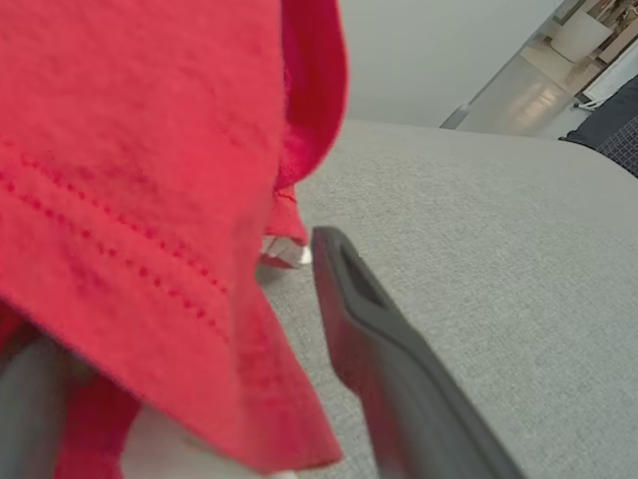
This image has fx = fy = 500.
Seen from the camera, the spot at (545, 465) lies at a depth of 22.3 cm.
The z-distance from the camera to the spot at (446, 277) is 28.6 cm.
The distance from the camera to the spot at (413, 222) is 31.2 cm.
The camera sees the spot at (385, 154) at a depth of 37.1 cm.
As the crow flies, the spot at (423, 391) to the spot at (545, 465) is 17.5 cm.
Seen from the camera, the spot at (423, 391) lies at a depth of 7.7 cm.
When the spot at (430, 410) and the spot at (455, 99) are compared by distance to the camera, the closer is the spot at (430, 410).
